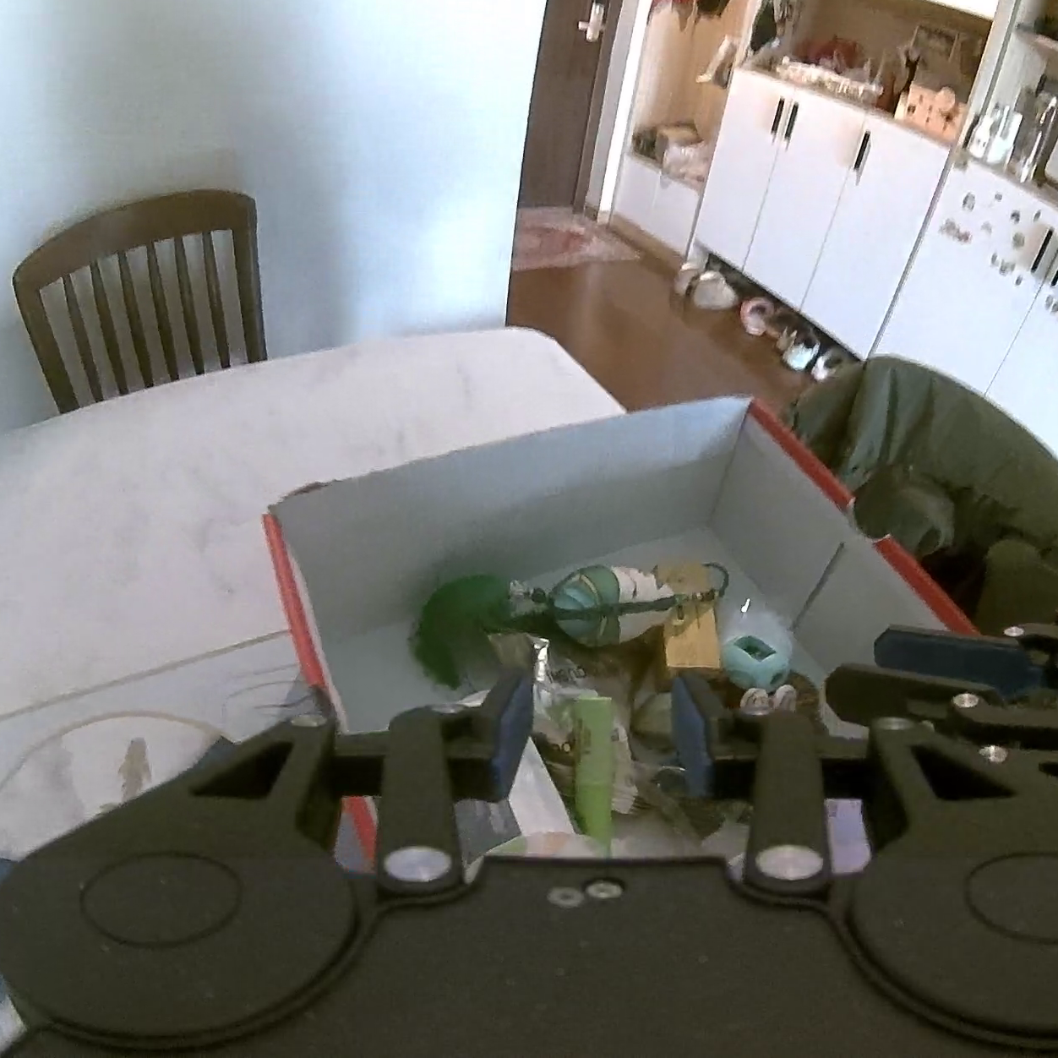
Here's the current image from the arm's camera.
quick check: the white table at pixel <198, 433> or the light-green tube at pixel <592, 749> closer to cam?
The light-green tube.
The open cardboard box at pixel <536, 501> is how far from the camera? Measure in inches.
About 13.4 inches.
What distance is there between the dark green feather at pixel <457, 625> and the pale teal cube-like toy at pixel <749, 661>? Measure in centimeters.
About 14.9 centimeters.
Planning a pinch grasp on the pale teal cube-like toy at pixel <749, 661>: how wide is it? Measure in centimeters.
About 3.5 centimeters.
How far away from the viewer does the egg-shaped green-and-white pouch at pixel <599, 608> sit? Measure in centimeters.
About 29.5 centimeters.
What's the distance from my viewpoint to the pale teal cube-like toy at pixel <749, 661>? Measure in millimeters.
About 309 millimeters.
